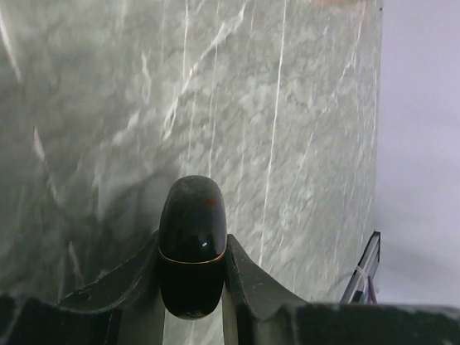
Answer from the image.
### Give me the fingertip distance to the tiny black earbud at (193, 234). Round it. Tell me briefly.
2 inches from the fingertips.

